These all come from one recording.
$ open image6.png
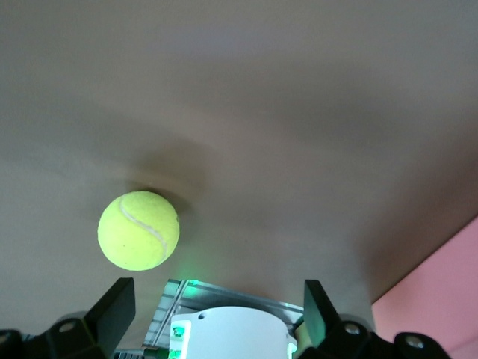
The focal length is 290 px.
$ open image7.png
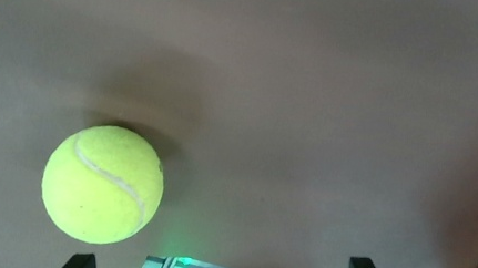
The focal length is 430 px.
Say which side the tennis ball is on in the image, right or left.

Left

